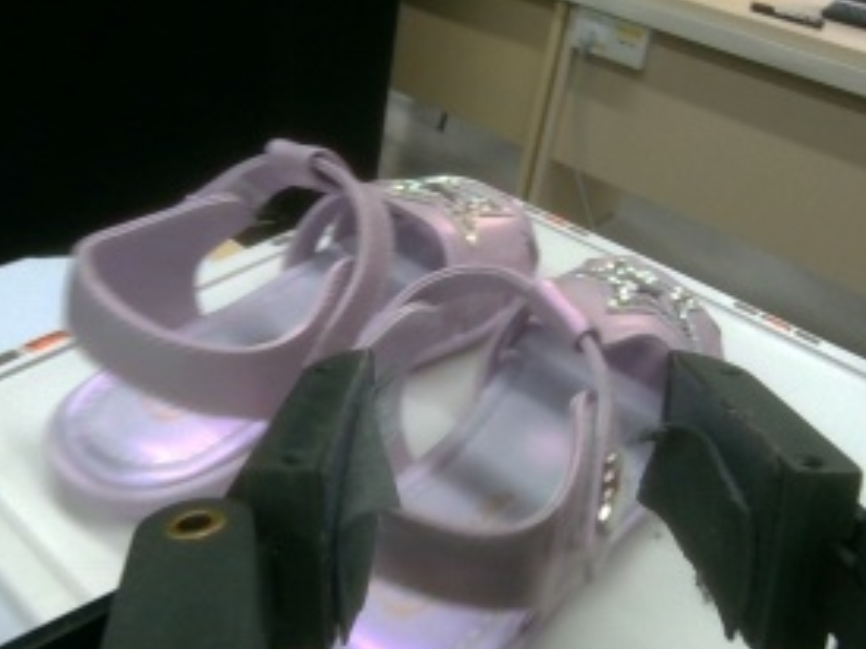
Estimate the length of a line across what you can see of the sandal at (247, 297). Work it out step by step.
Actual size ≈ 13.0 cm
Endpoints: (47, 442), (410, 180)
Size in the image = √((410 − 47)² + (442 − 180)²) = 448 px
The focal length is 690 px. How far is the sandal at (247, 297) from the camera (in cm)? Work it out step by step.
Depth = focal length × actual size ÷ size in the image = 690 × 13.0 ÷ 448 = 20.0 cm
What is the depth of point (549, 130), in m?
1.62
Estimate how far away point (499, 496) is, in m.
0.19
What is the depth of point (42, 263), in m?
0.52
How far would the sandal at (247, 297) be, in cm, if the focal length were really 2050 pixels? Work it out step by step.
Depth = focal length × actual size ÷ size in the image = 2050 × 13.0 ÷ 448 = 59.5 cm
